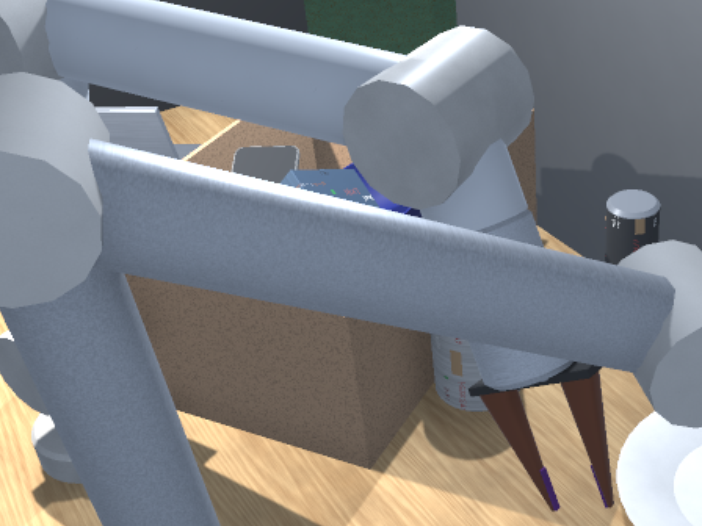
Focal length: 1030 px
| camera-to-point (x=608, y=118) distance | 1.52 metres |
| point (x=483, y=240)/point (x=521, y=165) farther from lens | point (x=521, y=165) |
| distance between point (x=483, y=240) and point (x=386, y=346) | 0.50 metres |
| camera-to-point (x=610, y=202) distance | 1.00 metres |
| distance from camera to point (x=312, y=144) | 1.29 metres |
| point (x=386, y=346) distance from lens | 0.90 metres |
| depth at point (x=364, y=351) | 0.87 metres |
